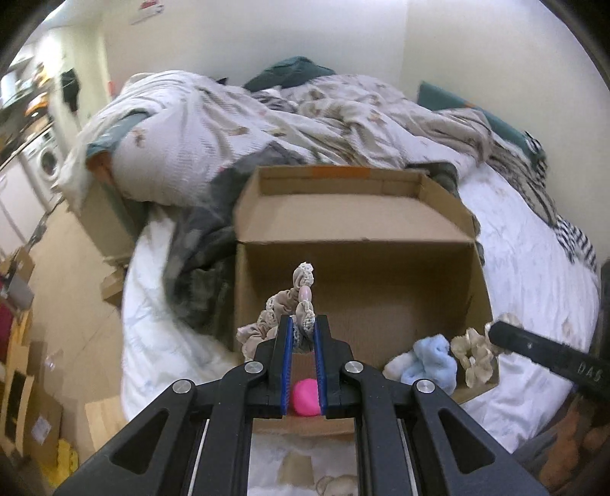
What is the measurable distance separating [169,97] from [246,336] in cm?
82.0

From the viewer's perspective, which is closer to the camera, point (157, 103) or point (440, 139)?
point (157, 103)

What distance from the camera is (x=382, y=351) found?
0.283 m

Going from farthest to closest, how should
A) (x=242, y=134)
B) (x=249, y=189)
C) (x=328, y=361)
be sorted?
(x=242, y=134) → (x=249, y=189) → (x=328, y=361)

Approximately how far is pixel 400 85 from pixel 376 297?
6.129ft

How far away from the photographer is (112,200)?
383mm

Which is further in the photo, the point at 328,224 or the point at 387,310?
the point at 387,310

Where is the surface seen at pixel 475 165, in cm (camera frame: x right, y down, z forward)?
(66.2, -36.2, 66.4)

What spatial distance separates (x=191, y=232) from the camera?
30.8 cm

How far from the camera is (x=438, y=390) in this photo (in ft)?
0.193

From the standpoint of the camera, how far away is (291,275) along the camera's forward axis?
12.19 inches

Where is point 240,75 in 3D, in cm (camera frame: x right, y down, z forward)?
(-39.6, -117.5, 112.1)

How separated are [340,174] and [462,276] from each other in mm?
248

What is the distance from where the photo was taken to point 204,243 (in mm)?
320

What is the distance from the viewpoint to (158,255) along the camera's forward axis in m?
0.388

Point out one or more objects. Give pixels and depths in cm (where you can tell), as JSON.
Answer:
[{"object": "bed", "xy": [534, 275]}, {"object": "beige lace-trimmed scrunchie", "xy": [300, 301]}, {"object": "pink ball", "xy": [305, 396], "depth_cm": 21.9}, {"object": "open cardboard box", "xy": [354, 229], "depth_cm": 25.6}]

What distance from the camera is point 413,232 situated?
0.252 metres

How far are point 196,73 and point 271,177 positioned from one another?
1383 millimetres
